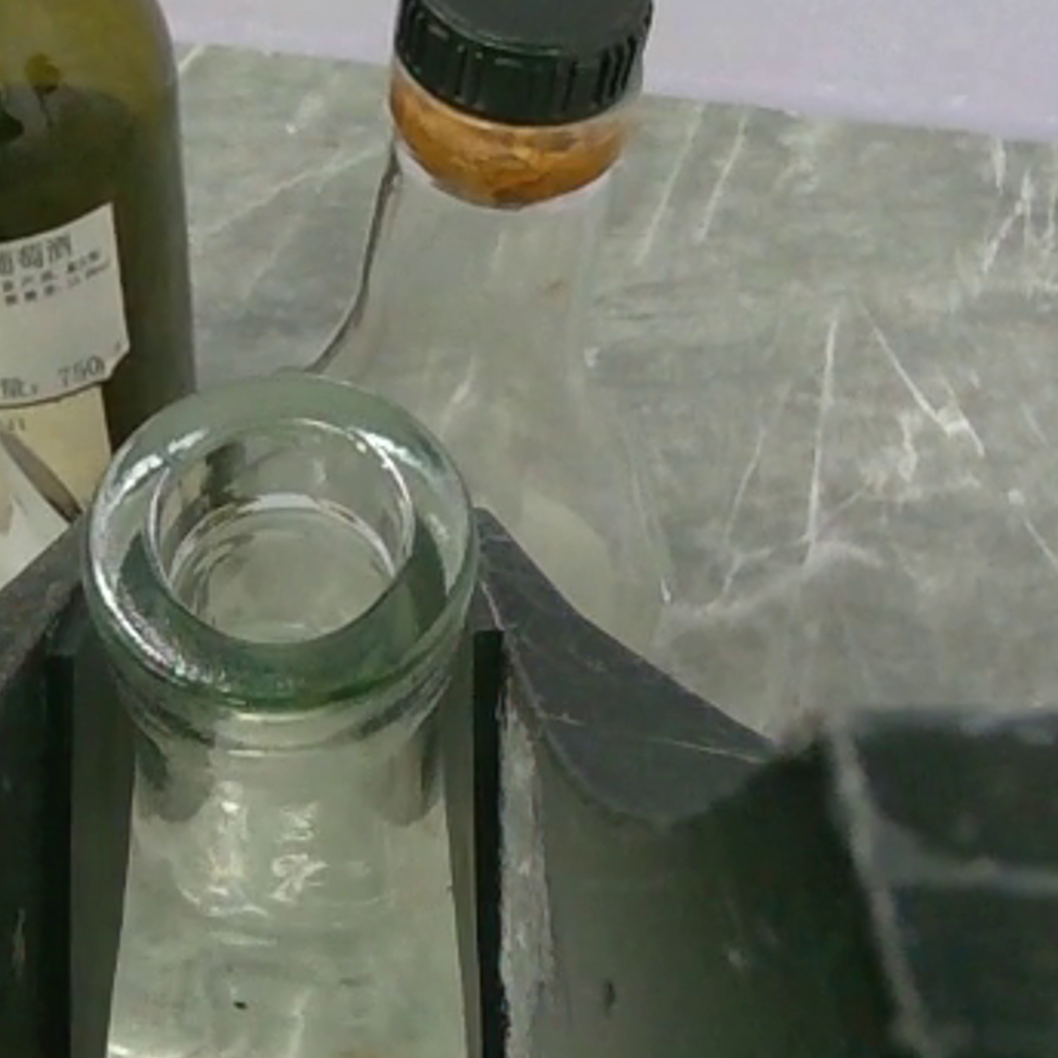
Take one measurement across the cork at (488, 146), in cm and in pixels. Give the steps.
Actual size ≈ 2.5 cm
Edges: (398, 129), (606, 169)
Size in pixels = sqrt((606 - 398)^2 + (169 - 129)^2) = 212 px
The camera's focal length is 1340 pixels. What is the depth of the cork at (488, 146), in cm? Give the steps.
Depth = focal length * actual size / size in pixels = 1340 * 2.5 / 212 = 15.8 cm
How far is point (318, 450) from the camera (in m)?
0.10
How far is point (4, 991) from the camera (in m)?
0.08
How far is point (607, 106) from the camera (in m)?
0.15
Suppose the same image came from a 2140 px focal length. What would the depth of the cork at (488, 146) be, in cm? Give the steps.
Depth = focal length * actual size / size in pixels = 2140 * 2.5 / 212 = 25.2 cm
